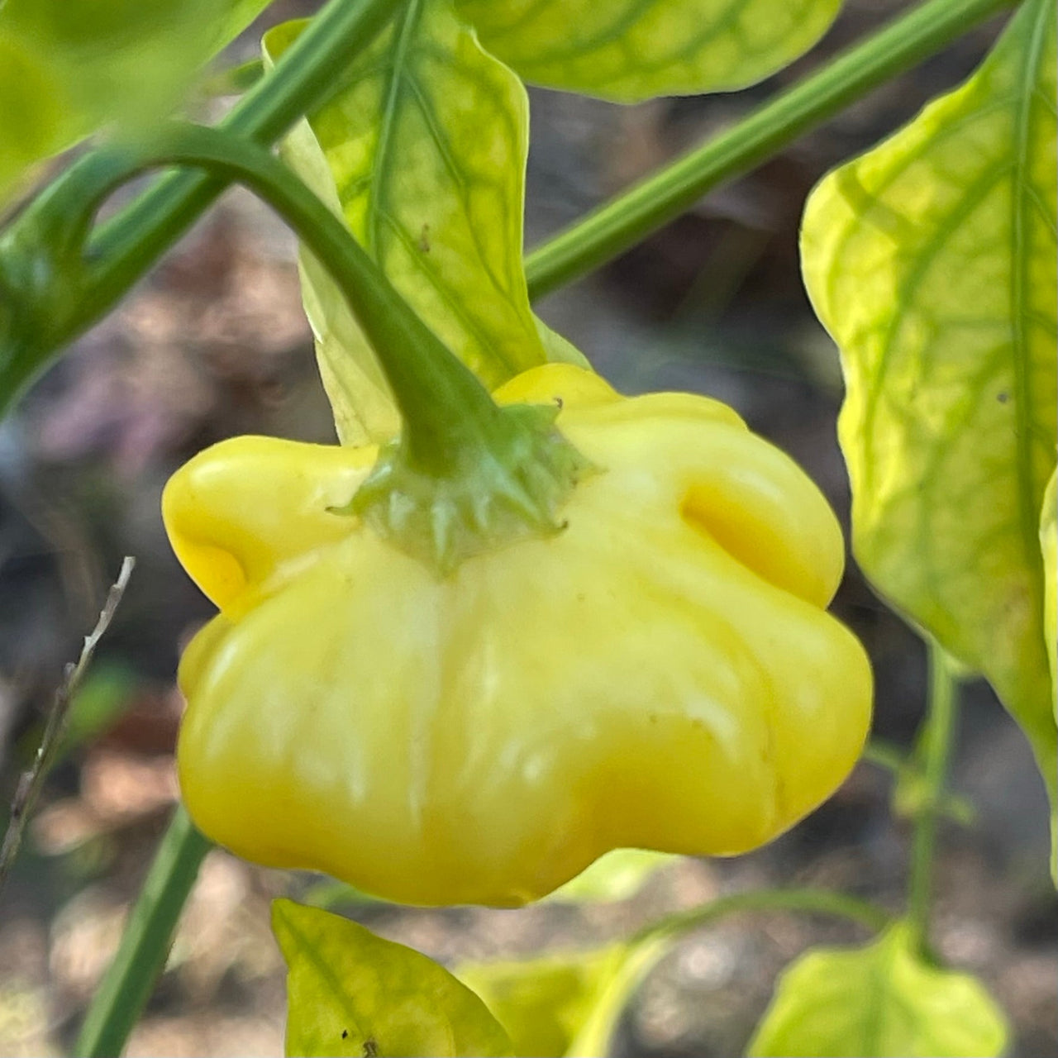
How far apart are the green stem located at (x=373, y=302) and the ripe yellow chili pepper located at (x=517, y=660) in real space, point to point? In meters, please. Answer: 0.025 m
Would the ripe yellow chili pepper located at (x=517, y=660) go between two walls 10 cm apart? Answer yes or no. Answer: yes
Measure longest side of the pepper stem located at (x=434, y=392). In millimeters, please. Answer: 37 mm
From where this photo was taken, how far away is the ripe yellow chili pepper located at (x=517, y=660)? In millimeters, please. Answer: 129 mm
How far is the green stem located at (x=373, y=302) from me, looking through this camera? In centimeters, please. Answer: 12.5 cm
